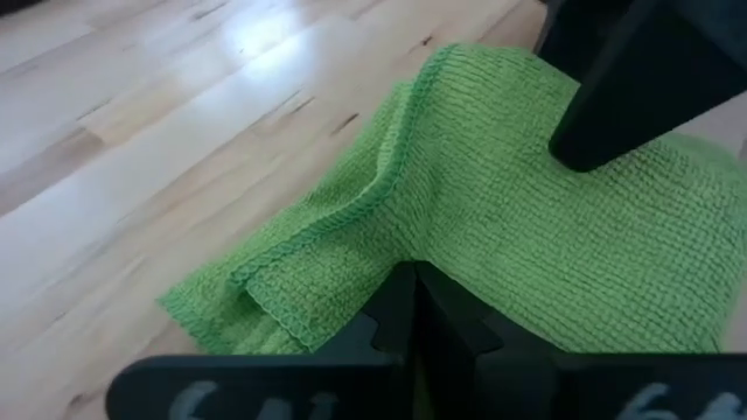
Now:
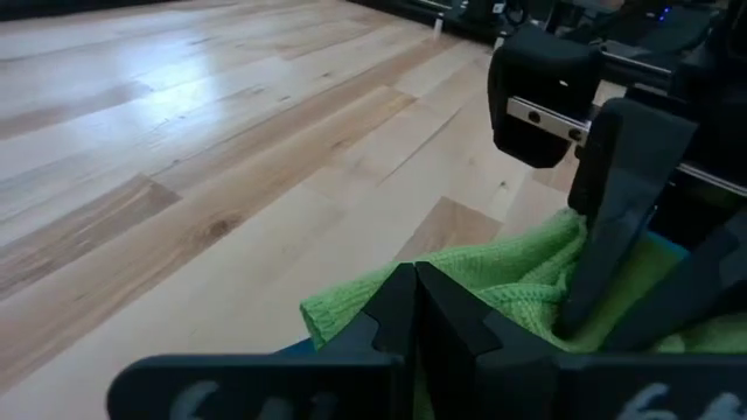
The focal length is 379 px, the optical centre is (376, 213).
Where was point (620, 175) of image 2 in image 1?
moved
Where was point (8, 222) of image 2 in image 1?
out of view
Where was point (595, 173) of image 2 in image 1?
moved
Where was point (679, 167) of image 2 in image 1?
out of view
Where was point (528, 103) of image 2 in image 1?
out of view
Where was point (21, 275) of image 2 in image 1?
out of view
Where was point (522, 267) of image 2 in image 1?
moved
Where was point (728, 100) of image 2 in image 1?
moved
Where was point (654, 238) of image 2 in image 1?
moved
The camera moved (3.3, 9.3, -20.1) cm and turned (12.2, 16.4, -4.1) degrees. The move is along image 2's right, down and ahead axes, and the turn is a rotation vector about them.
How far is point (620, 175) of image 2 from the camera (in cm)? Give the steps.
Match in image 1: it moved, so can't triangulate
Depth by eye ~ 13.1 cm
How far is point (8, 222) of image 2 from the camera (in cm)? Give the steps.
Match in image 1: out of view, so can't triangulate
Depth by eye ~ 20.2 cm
